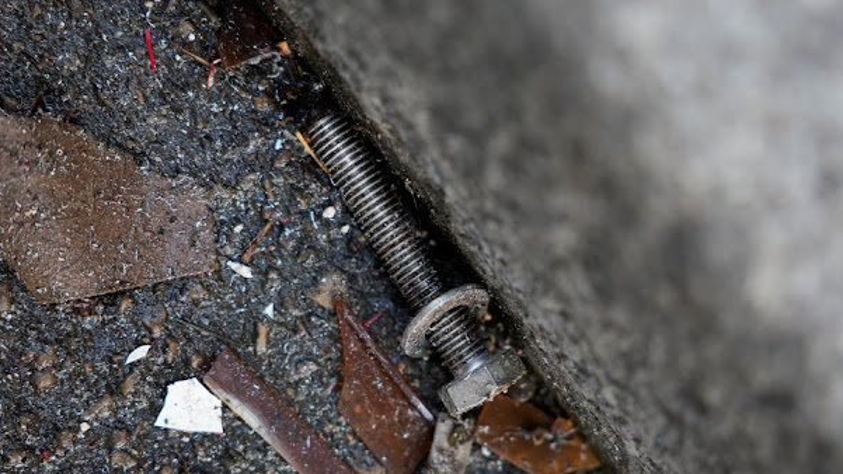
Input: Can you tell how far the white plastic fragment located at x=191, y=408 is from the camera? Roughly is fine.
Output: ~196 millimetres.
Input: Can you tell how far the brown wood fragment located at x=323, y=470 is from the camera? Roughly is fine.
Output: ~199 millimetres.
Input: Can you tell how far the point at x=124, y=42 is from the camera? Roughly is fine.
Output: ~190 millimetres.
